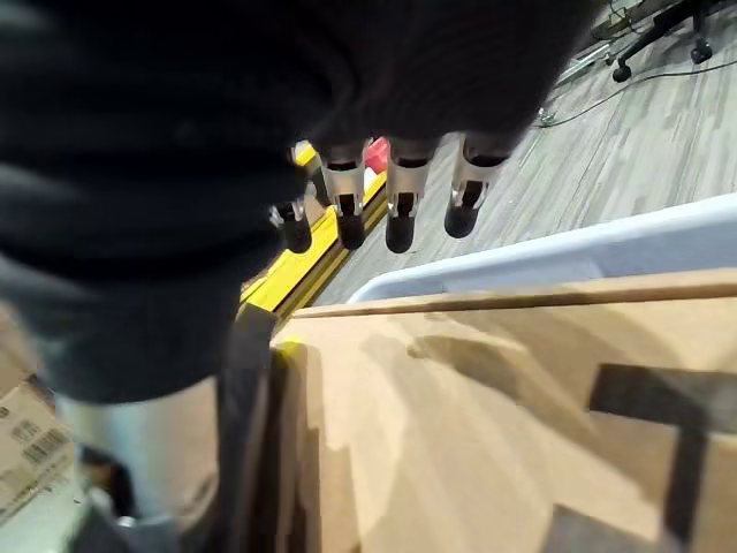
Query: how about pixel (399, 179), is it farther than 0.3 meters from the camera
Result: no
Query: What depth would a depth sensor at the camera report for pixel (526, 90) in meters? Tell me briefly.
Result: I'd estimate 0.081 meters.
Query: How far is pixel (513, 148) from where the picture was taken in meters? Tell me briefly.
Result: The camera is 0.111 meters from pixel (513, 148).
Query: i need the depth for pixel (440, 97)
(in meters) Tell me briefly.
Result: Estimated at 0.080 meters.
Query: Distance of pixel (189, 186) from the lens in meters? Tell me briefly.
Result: Close to 0.053 meters.
